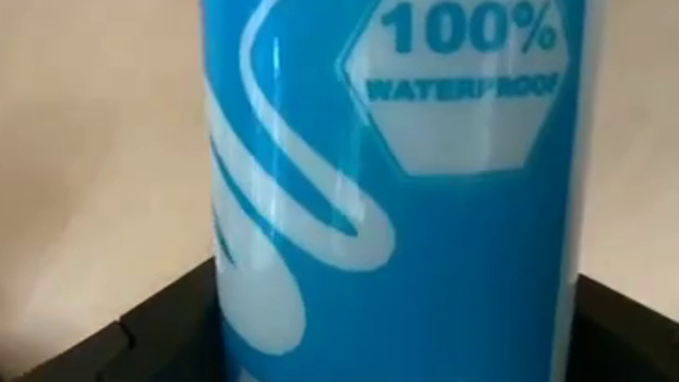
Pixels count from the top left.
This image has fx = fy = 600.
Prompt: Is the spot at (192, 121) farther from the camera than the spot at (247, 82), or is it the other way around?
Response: the spot at (192, 121)

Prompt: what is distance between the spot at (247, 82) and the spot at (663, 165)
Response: 6.2 in

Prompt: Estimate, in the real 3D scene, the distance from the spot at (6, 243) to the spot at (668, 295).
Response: 9.3 in

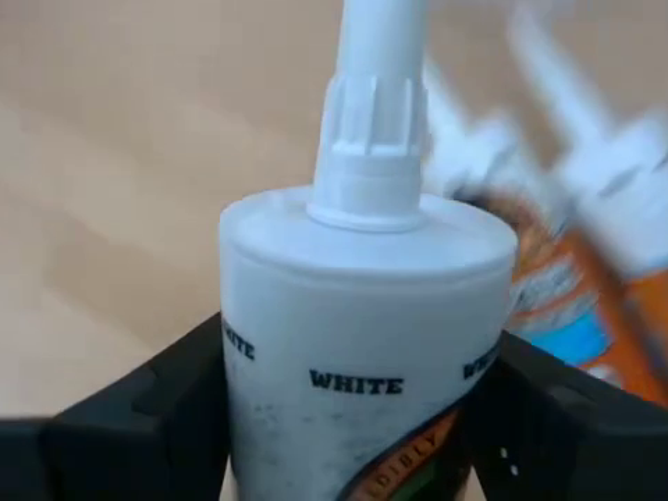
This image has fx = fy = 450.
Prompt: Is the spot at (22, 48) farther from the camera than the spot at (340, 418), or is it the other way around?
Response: the spot at (22, 48)

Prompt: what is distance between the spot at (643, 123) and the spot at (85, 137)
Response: 11.6 in

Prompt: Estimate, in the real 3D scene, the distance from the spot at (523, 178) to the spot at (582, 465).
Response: 7.3 in

